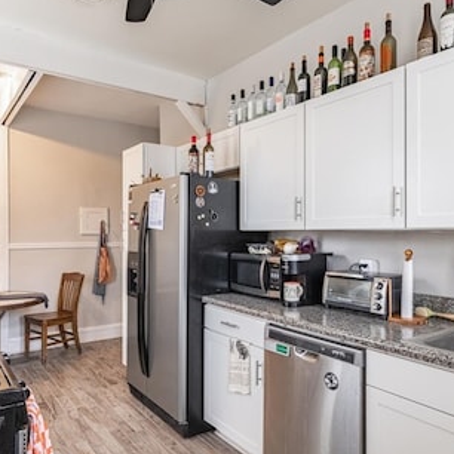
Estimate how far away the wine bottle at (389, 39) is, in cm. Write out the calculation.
Edge pixels: (388, 13), (388, 71)
True size ≈ 29.6 cm
Size in pixels = 71 - 13 = 58 px
Focal length ≈ 400 px
Distance from the camera = focal length × true size / size in pixels = 400 × 29.6 / 58 = 204.1 cm
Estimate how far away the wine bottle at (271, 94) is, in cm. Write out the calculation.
Edge pixels: (271, 75), (271, 113)
True size ≈ 25.5 cm
Size in pixels = 113 - 75 = 38 px
Distance from the camera = focal length × true size / size in pixels = 400 × 25.5 / 38 = 268.4 cm
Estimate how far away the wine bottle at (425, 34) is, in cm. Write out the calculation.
Edge pixels: (427, 2), (427, 56)
True size ≈ 25.4 cm
Size in pixels = 56 - 2 = 54 px
Distance from the camera = focal length × true size / size in pixels = 400 × 25.4 / 54 = 188.1 cm
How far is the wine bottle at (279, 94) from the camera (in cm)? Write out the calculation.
Edge pixels: (282, 71), (278, 111)
True size ≈ 26.2 cm
Size in pixels = √((282 - 278)² + (111 - 71)²) = 40 px
Distance from the camera = focal length × true size / size in pixels = 400 × 26.2 / 40 = 262.0 cm
